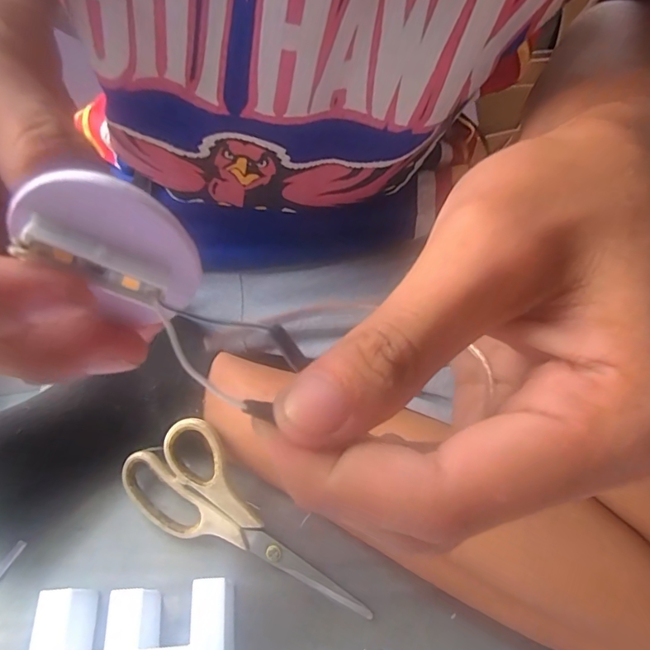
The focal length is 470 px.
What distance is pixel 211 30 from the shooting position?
0.212m

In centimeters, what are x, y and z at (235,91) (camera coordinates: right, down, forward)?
(-4.2, -10.7, 22.4)

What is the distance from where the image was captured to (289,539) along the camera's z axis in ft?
1.010

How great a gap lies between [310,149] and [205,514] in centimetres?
23.8

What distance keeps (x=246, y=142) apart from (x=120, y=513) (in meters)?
0.268

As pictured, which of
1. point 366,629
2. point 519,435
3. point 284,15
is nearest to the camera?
point 519,435

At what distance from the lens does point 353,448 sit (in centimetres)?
9.0

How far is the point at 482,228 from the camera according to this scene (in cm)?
9.3

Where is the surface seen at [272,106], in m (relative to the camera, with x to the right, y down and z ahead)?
(-0.025, -0.103, 0.230)

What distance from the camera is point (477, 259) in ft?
0.300

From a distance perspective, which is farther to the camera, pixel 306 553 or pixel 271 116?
pixel 306 553

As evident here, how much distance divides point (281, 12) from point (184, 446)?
0.825 feet

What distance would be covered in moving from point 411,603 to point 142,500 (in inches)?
7.66

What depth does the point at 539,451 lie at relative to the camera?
0.273 feet

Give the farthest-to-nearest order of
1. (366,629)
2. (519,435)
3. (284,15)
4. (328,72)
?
(366,629) > (328,72) > (284,15) > (519,435)

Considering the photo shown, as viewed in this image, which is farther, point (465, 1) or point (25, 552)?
point (25, 552)

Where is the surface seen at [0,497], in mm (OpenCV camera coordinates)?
(-213, 114, 287)

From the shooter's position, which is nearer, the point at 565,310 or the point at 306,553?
the point at 565,310

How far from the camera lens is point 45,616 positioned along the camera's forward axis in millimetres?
248

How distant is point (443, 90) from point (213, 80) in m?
0.106

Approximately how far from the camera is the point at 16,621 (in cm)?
28.1

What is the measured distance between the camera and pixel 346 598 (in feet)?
0.956

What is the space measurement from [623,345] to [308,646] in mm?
286
